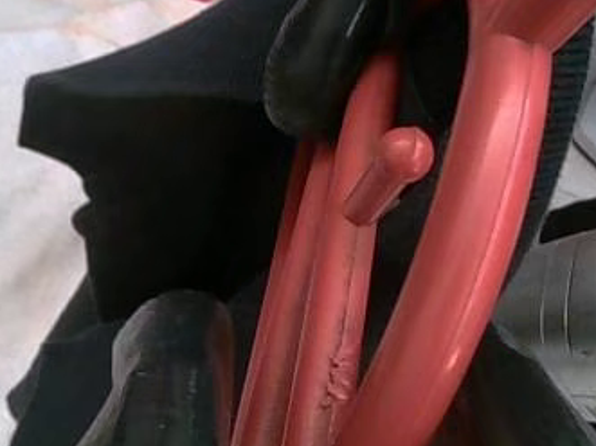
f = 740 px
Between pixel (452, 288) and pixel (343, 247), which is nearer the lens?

pixel (452, 288)

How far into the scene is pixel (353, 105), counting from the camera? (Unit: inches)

4.0 inches

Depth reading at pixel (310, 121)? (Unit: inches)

4.3 inches

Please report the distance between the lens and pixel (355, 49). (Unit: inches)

4.1 inches

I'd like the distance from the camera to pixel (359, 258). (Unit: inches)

3.6 inches

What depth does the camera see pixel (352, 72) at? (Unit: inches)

4.1 inches

